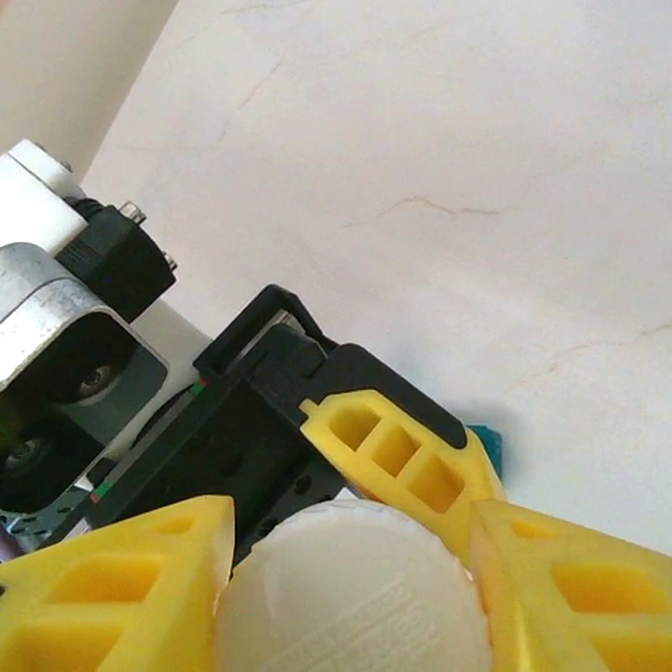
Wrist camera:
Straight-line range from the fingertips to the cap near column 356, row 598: 1.7 cm.
